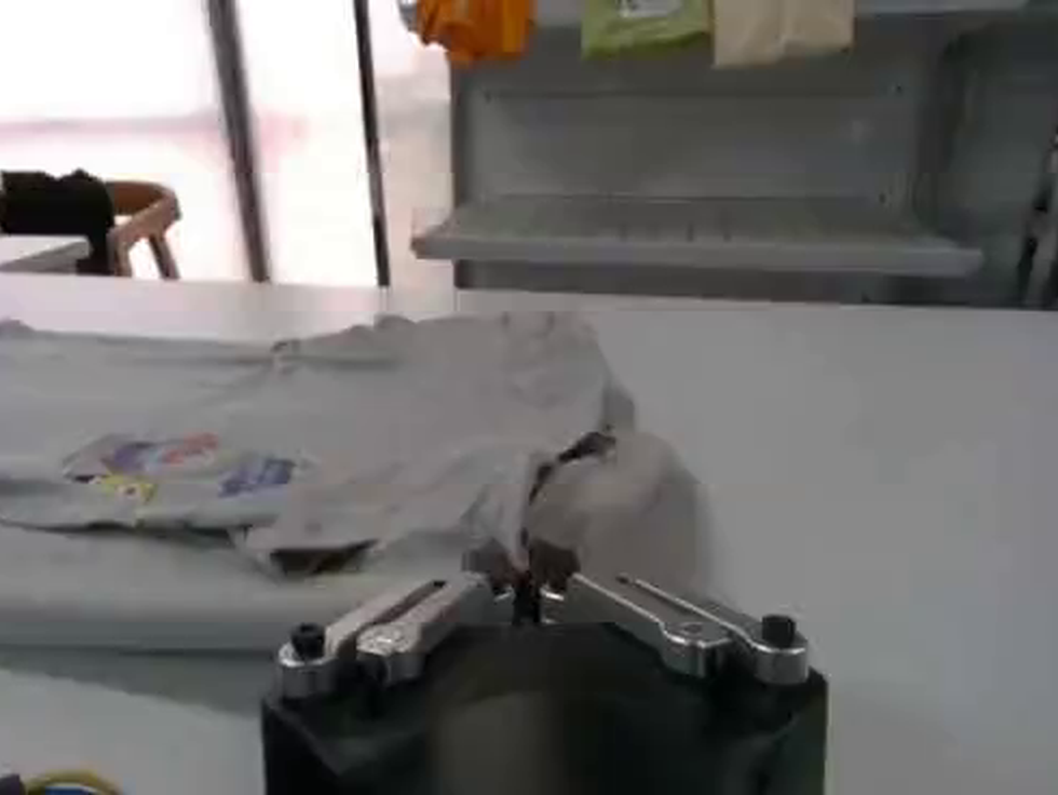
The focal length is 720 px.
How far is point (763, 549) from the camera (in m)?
0.319
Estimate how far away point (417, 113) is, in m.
1.683
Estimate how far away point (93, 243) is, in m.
1.878
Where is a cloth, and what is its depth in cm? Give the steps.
Pixel: (804, 37)
Endpoints: (715, 33), (851, 33)
Size in pixels = 851 − 715 = 136 px
Physical size ≈ 18.8 cm
Depth = focal length × physical size / size in pixels = 720 × 18.8 / 136 = 99.5 cm
